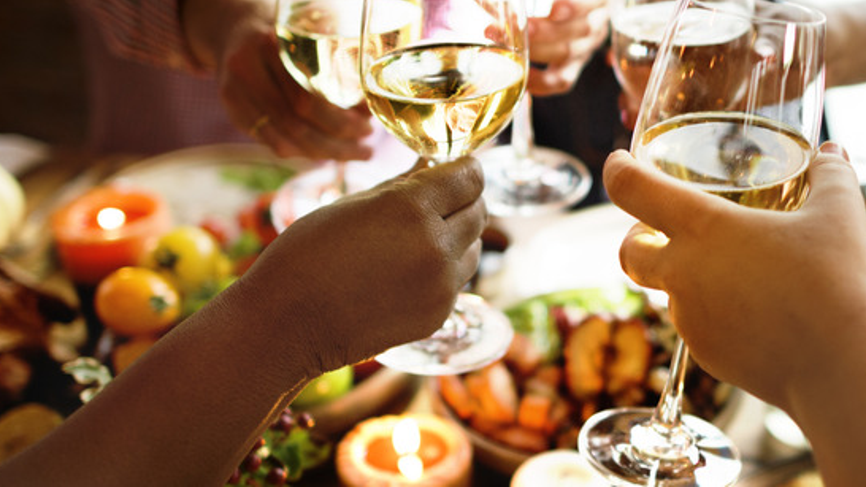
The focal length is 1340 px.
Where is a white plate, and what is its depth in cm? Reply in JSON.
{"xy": [208, 178], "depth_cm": 99.4}
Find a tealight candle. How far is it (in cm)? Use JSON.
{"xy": [108, 230], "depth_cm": 85.9}
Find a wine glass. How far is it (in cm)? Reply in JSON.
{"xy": [444, 70], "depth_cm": 60.8}
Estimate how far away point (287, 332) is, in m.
0.565
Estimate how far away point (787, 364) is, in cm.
52.2
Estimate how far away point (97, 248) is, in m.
0.845
